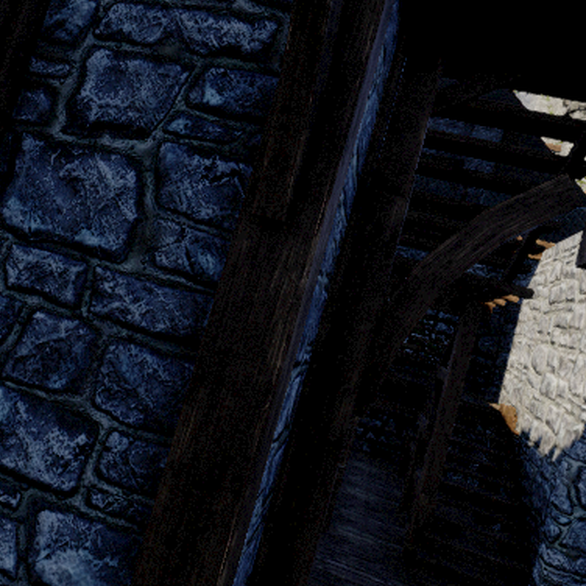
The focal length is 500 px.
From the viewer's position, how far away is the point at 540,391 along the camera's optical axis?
9257mm

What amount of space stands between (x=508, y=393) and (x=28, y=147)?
1131cm

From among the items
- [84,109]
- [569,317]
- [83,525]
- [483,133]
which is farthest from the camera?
[483,133]

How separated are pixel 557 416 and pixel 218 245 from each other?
7.89 metres

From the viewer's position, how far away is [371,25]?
1933 mm

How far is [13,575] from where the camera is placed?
7.21 feet

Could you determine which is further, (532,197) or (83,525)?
(532,197)

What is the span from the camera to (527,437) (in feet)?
30.7

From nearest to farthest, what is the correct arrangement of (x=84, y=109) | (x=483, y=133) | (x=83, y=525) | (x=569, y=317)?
(x=83, y=525)
(x=84, y=109)
(x=569, y=317)
(x=483, y=133)

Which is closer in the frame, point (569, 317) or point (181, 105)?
point (181, 105)

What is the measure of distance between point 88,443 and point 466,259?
7.76ft

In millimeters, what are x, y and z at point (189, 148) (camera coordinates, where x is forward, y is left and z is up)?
(2191, 457, 647)

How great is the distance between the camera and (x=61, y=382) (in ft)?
7.29

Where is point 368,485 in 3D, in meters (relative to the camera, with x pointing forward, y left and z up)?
(10.64, -1.60, -3.97)

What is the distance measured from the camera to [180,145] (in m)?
2.20

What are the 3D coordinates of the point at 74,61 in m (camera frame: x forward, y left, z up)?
(2.33, 1.04, 1.11)

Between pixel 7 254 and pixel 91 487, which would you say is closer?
pixel 91 487

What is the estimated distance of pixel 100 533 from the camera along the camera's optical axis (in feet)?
7.02

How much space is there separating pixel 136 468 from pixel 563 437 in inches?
295

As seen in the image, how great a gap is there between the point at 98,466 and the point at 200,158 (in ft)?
4.52

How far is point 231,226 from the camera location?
2127 millimetres

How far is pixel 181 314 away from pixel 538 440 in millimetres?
8498

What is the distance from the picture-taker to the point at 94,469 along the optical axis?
7.10 ft
